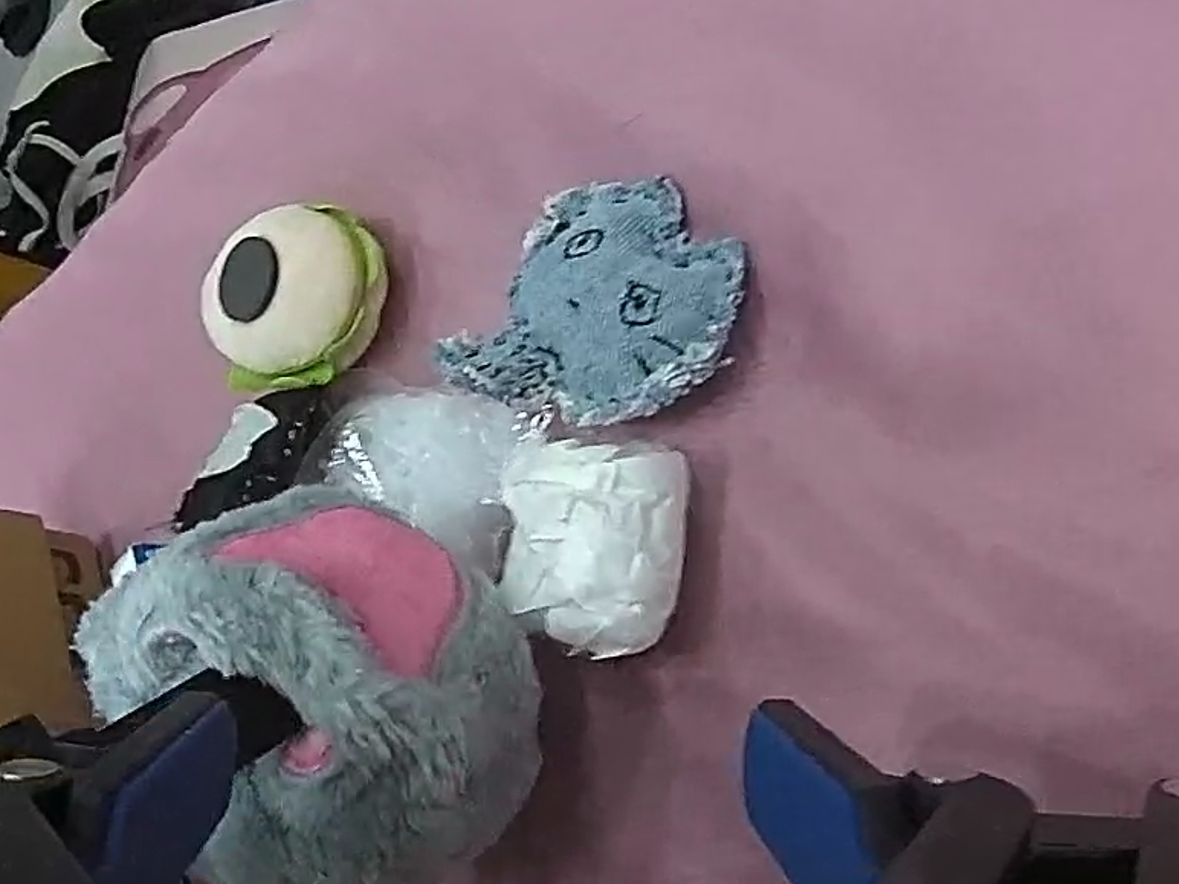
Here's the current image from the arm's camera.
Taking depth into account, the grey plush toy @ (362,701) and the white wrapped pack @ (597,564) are 2 in apart.
